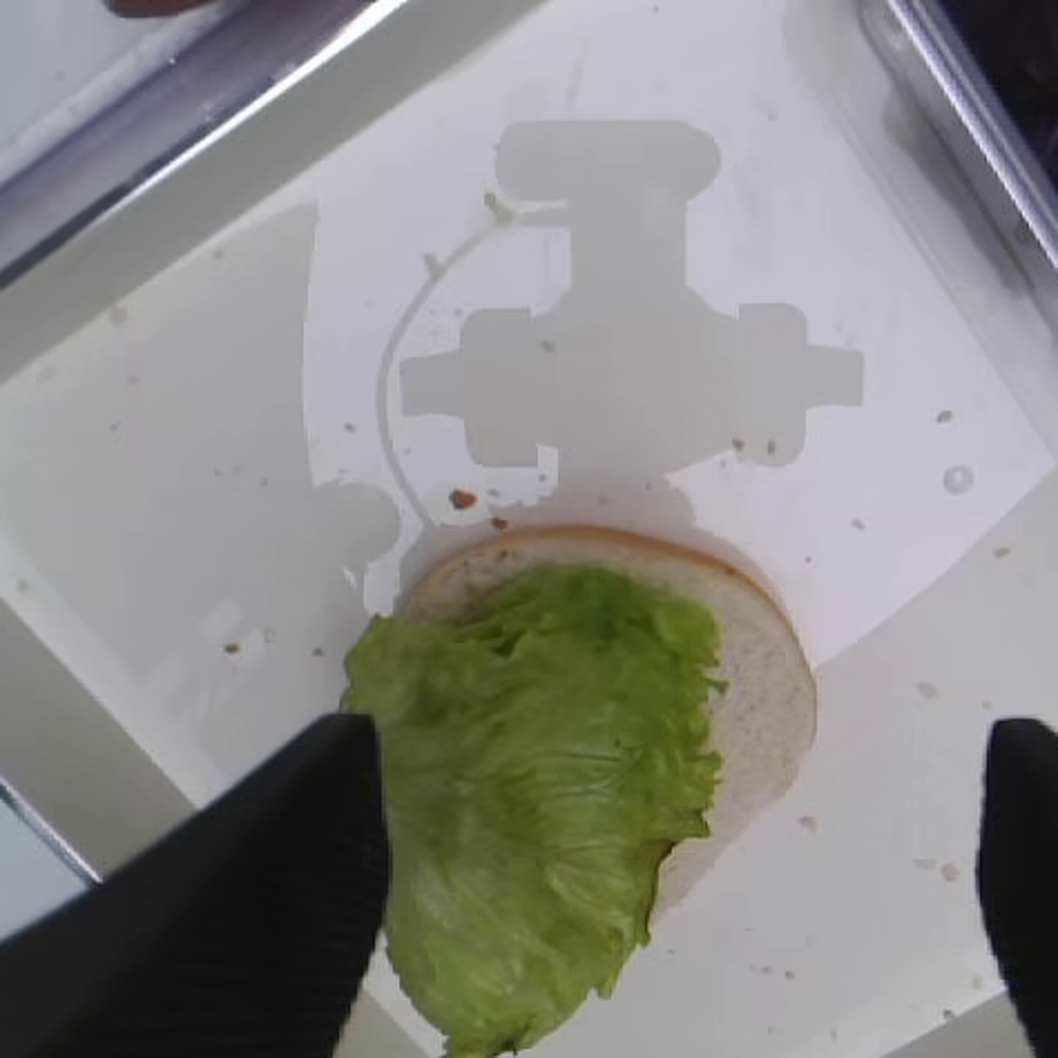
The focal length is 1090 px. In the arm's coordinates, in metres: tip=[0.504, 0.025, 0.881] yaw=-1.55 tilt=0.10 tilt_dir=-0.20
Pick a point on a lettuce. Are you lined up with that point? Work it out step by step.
Lettuce: pixel (547, 760)
Spot straight below the gripper: (668, 521)
Error right in the picture ~ -0.022 m
Error up in the picture ~ -0.032 m
Picture right, in the arm's axes = (cos(yaw), sin(yaw)) = (cos(-1.55), sin(-1.55)) = (0.021, -1.000)
Picture up, in the arm's axes = (-sin(yaw), cos(yaw)) = (1.000, 0.021)
Move = error right * picture right + error up * picture up = -0.022 * (0.021, -1.000) + (-0.032) * (1.000, 0.021) = (-0.032, 0.021) m
Goal = tip + move = (0.504, 0.025) + (-0.032, 0.021) = (0.472, 0.046) m
Length of the move = sqrt((-0.032)**2 + 0.021**2) = 0.038 m
Lined up (within 0.02 m)? 0.038 >= 0.02, so no
